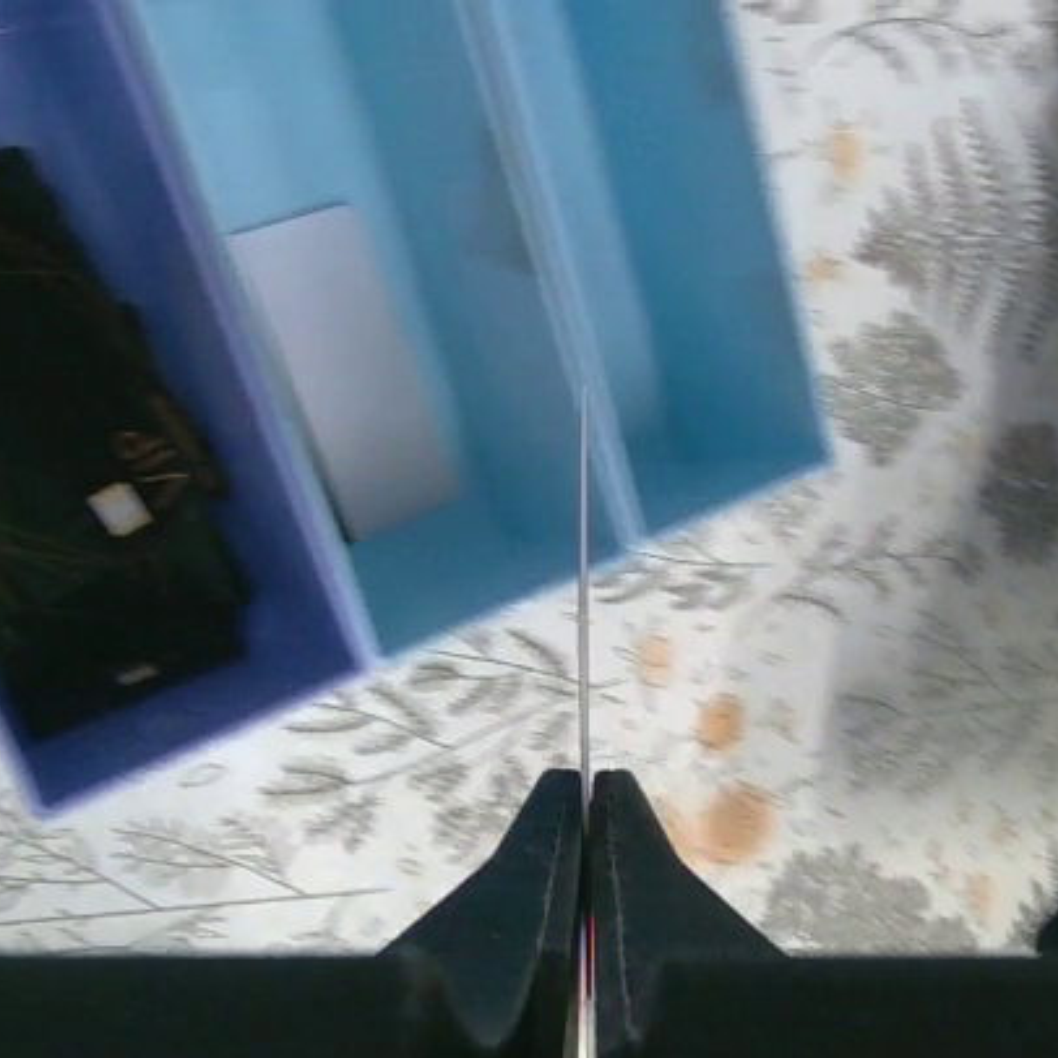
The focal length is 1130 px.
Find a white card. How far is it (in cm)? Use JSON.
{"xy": [342, 366], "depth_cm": 30.6}
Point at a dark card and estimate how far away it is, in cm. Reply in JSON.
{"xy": [9, 470], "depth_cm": 25.5}
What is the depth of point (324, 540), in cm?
23.7
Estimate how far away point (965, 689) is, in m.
0.459
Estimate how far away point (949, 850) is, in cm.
46.5
